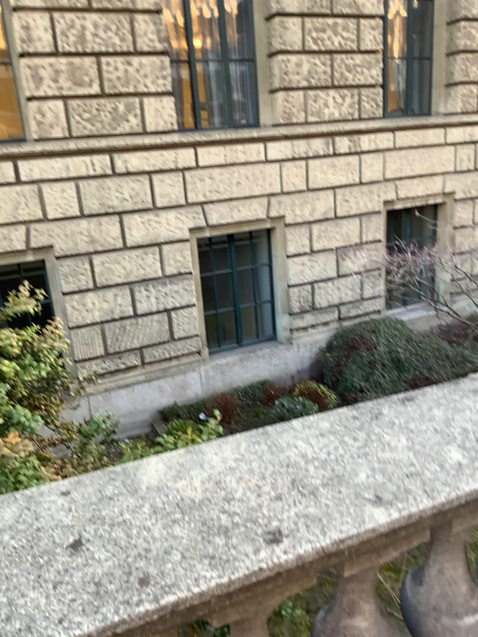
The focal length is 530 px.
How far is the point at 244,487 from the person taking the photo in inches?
34.2

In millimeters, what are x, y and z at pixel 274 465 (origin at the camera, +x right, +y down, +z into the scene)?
(63, 271, 925)

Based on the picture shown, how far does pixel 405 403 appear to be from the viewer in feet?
3.71

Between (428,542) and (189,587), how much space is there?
71 cm

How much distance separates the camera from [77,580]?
0.69 metres

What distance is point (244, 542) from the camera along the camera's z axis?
2.50ft

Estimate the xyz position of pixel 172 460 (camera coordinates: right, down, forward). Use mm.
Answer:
(-121, 273, 964)

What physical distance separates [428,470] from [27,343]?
157cm

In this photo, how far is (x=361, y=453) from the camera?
37.8 inches

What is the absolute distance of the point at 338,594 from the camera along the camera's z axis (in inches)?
43.9

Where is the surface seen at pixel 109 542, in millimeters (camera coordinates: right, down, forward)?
(-185, 332, 756)

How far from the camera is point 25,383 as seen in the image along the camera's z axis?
206 cm

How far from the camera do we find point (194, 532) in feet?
2.55

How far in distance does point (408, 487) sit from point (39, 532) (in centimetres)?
58

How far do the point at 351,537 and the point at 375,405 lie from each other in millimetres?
390

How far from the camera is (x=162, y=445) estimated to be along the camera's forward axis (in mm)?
1428

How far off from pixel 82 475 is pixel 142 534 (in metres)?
0.26
